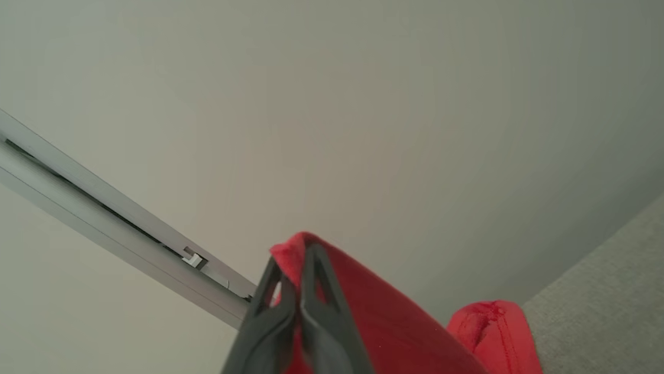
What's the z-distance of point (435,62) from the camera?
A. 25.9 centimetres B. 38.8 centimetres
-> B
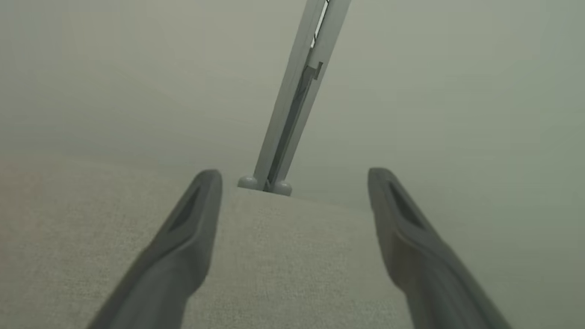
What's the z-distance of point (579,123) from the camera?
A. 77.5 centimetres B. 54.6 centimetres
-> A
